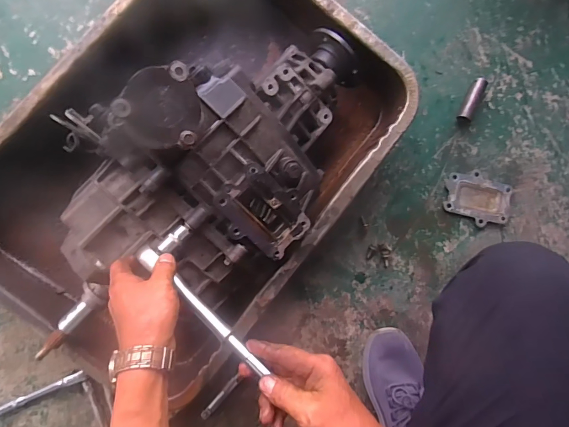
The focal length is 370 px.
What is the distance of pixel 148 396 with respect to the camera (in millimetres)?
313

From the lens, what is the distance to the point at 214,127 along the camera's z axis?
1.474ft

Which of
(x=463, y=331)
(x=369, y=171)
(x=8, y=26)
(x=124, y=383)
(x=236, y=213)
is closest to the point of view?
(x=124, y=383)

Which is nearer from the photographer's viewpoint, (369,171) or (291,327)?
(369,171)

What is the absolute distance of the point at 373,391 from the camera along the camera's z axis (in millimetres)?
610

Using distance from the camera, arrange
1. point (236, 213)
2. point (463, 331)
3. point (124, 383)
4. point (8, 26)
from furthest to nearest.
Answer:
point (8, 26)
point (236, 213)
point (463, 331)
point (124, 383)

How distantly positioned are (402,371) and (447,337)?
248 mm

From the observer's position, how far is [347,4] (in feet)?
2.120

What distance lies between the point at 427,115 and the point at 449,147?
2.78 inches

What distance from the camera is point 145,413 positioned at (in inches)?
12.12

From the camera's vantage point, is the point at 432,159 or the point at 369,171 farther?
the point at 432,159

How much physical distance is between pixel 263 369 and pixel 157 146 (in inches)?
10.01

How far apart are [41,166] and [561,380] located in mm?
702

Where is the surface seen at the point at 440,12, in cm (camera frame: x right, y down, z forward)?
(28.7, -37.0, 66.0)

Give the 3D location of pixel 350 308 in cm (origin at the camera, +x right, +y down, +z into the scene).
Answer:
(11.7, 16.7, 64.0)

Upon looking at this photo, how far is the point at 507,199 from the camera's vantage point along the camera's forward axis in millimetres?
650

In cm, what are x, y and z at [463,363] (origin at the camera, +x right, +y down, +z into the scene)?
(17.9, 15.0, 35.8)

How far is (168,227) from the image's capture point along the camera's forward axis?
0.442 meters

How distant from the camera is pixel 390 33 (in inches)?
26.61

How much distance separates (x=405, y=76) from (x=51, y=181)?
0.569m

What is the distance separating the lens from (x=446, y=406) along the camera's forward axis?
14.25 inches

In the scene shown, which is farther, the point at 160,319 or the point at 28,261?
the point at 28,261

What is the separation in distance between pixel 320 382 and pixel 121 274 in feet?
0.735
